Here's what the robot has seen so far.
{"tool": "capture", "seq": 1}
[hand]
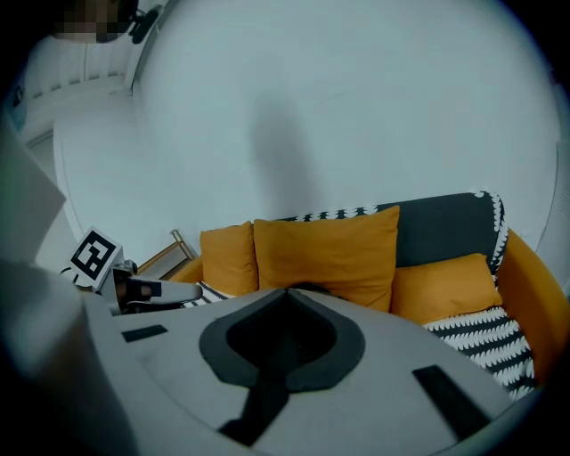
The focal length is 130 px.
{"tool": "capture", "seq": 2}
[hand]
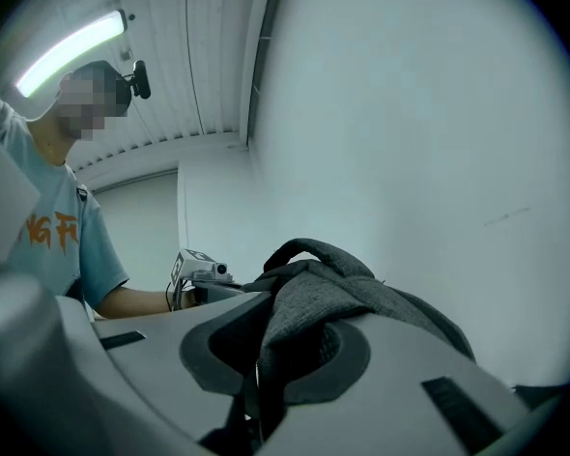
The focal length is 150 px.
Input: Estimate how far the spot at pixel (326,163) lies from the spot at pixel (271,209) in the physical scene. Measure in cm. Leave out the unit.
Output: 96.0
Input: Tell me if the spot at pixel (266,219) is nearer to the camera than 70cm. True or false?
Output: False.
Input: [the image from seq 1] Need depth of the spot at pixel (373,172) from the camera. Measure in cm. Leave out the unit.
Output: 36.0
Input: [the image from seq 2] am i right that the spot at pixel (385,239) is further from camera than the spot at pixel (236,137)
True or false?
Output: False.
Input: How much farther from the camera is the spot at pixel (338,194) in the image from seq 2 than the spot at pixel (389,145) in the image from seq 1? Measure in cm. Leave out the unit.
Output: 27.1
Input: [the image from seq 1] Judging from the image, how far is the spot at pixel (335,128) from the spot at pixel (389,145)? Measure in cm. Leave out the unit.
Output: 16.9
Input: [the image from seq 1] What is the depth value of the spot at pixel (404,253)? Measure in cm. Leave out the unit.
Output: 31.6
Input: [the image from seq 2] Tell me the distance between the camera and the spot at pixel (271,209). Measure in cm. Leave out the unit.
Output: 150.7
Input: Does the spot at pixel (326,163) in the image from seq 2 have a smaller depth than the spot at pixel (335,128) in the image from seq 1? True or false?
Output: False.
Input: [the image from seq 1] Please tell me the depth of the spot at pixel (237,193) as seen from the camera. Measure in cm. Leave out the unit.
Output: 67.5
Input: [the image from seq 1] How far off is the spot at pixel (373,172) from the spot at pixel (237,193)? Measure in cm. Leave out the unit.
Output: 61.3
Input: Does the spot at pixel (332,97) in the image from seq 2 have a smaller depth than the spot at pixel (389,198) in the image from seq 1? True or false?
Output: False.
